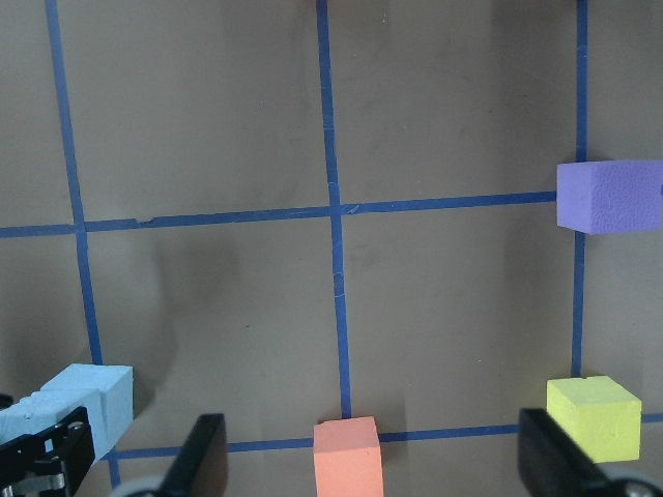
The sideways and vertical offset from the gripper's axis to the block at (346, 445) is 1 mm left and 158 mm down.
The remaining forward travel before the fingers are even with the block at (346, 445) is 274 mm.
